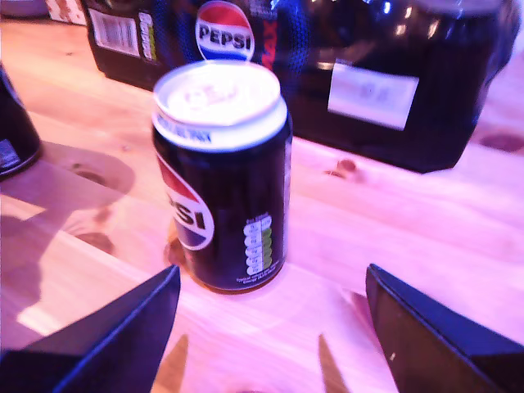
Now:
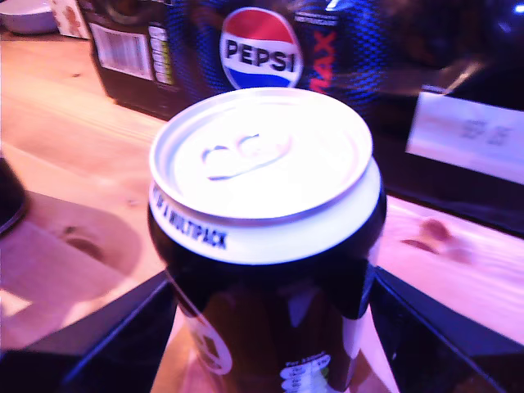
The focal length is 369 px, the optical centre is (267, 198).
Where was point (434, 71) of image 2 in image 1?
[342, 49]
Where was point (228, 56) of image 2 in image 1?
[201, 36]
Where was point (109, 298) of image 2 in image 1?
[113, 207]
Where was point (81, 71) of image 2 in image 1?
[73, 50]
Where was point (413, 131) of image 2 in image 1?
[331, 93]
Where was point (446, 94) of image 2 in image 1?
[350, 65]
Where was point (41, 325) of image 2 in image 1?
[62, 222]
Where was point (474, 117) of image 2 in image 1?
[367, 81]
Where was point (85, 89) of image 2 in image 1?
[78, 65]
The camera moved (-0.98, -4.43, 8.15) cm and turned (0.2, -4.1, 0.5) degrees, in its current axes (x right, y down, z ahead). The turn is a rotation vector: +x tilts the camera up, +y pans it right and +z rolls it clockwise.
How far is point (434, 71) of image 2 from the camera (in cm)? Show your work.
In image 1: (342, 49)
Lens distortion: small
Without the rotation = (342, 49) rotated by (-0.2, 4.1, -0.5) degrees = (368, 47)
Parallax in x = 368 - 434 = -66 px
Pixels from centre = 368 - 267 = 101 px
Depth = (focal length * move right - pixels from centre * move ahead) / parallax = (369 * (-0.98) - 101 * 8.15) / (-66) = (-361.62 - 823.15) / (-66) = -1184.77 / (-66) = 18.0 cm
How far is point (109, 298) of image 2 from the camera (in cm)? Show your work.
In image 1: (113, 207)
Lens distortion: small
Without the rotation = (113, 207) rotated by (-0.2, 4.1, -0.5) degrees = (143, 209)
Parallax in y = 209 - 298 = -89 px
Pixels from centre = 209 - 198 = 11 px
Depth = (focal length * move down - pixels from centre * move ahead) / parallax = (369 * (-4.43) - 11 * 8.15) / (-89) = (-1634.67 - 89.65) / (-89) = -1724.32 / (-89) = 19.4 cm
